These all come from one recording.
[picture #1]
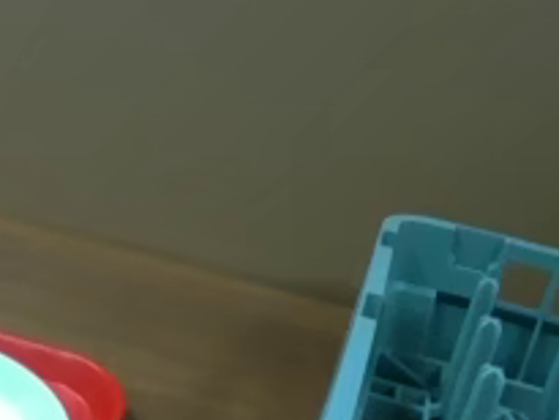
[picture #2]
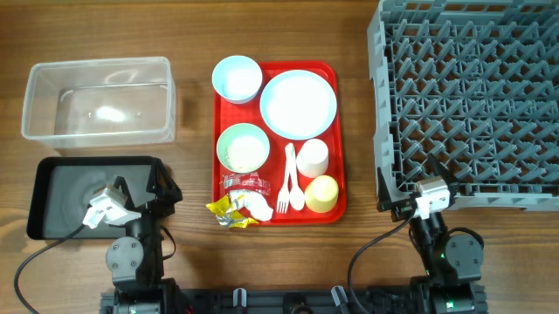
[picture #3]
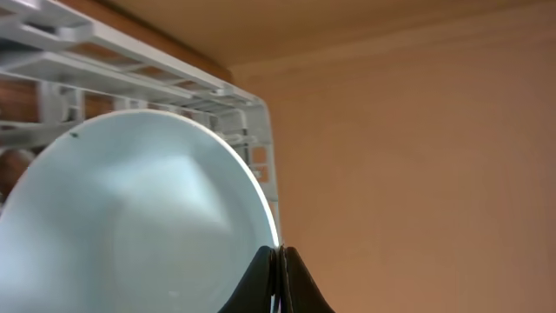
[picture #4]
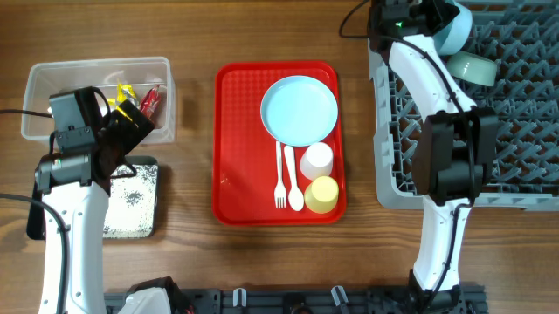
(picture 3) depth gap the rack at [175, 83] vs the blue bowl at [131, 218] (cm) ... 14.0
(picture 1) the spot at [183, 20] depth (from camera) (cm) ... 59.8
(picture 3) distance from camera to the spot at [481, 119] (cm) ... 46.8
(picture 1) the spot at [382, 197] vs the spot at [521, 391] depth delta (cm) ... 14.3
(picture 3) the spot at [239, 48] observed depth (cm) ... 49.8
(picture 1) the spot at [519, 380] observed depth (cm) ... 48.3
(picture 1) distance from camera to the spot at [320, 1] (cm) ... 58.0
